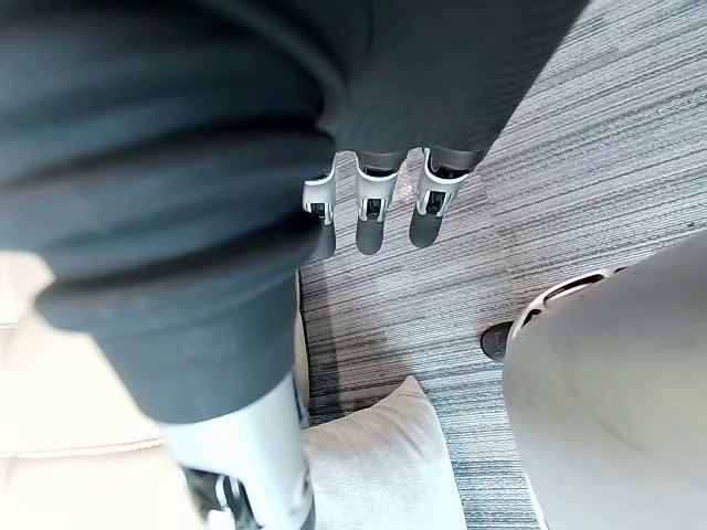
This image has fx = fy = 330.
1. Judging from the image, how far is point (687, 67) from point (282, 451) (centimetres)? Just the number.
75.5
2. Is point (282, 451) less than 13 centimetres from the camera?
yep
3. What is the distance between the camera and point (687, 67) (centimetres)? Just the number.
48.3
4. How far does point (601, 18) sit from point (430, 414) (centimetres)? Just the number.
72.1
5. I need to know which of point (430, 414) and point (245, 345) is farther from the camera.
point (430, 414)
6. Is the camera closer to point (614, 358) than to point (601, 18)?
yep
7. Estimate depth: point (187, 457). (in centimetres) Just the number.
6.9
